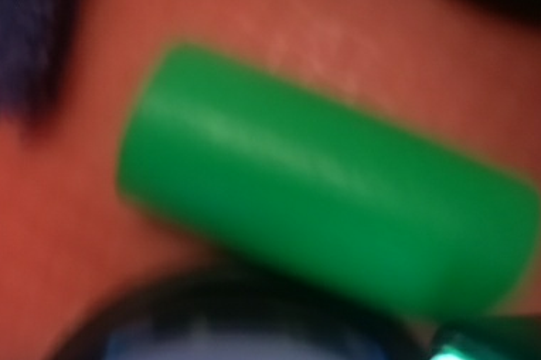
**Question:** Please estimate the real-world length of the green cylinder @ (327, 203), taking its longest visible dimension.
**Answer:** 64 mm

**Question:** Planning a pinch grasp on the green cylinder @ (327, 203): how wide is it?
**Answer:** 28 mm

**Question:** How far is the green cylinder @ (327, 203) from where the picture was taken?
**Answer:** 70 mm

